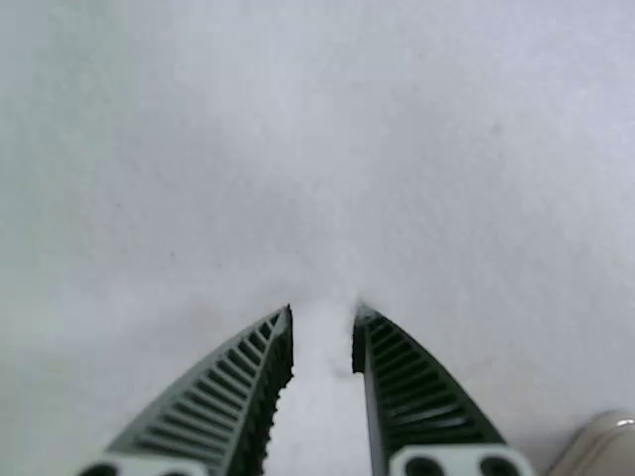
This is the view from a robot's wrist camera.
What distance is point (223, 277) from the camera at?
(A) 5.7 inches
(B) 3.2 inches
A
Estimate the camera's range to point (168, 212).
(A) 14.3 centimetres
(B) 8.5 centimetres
A
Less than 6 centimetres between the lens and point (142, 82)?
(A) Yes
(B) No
B
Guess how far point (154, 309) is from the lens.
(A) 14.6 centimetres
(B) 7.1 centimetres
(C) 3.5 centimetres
A
